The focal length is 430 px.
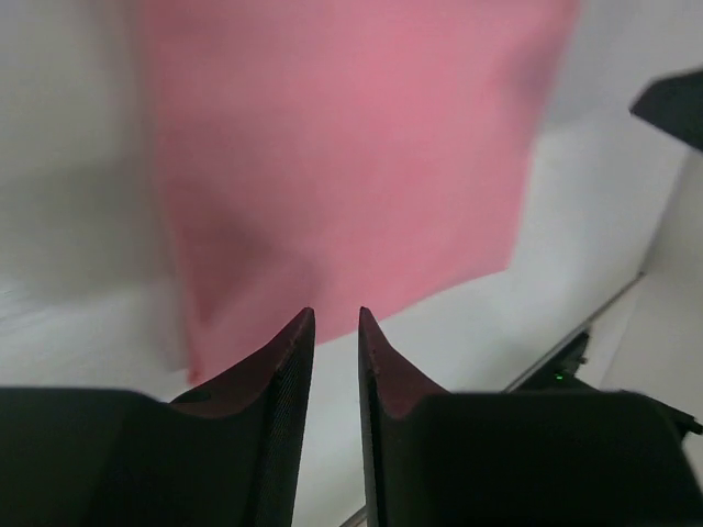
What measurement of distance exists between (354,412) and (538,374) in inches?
12.24

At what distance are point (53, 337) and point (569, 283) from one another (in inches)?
18.27

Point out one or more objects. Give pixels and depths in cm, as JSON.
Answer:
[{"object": "pink shirt", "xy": [342, 154], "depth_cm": 18.2}]

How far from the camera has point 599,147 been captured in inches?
14.66

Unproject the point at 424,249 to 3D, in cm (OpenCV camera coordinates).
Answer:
(4.2, -1.0, 25.1)

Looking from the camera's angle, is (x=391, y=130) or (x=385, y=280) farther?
(x=385, y=280)

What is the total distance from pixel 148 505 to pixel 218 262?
0.13 m

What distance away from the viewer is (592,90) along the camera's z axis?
0.32m

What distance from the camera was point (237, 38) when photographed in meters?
0.14

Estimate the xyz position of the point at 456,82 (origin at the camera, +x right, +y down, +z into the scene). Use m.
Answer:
(0.052, -0.092, 0.213)

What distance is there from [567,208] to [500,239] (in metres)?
0.11

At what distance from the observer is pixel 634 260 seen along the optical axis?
621 millimetres

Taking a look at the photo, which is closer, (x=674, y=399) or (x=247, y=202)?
(x=247, y=202)

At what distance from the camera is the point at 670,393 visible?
0.71 m

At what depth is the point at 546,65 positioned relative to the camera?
0.26 m

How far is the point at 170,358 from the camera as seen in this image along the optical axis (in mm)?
167

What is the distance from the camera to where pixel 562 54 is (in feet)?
0.89

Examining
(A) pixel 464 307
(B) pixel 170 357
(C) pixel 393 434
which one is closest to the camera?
(C) pixel 393 434
